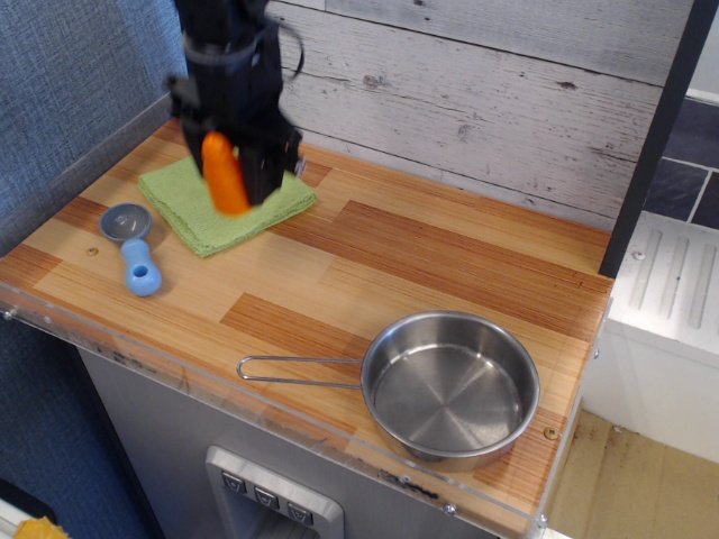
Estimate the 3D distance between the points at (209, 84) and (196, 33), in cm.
3.3
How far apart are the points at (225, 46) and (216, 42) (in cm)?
0.5
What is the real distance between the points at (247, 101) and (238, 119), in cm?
1.2
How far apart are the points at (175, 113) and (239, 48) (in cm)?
9.1
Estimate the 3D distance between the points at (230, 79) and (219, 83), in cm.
0.9
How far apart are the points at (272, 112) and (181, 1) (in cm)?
8.1
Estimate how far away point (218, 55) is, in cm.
35.9
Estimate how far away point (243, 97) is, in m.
0.389
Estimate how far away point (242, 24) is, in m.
0.362
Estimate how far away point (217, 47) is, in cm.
36.1
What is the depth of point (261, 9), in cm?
36.4
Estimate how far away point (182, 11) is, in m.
0.349
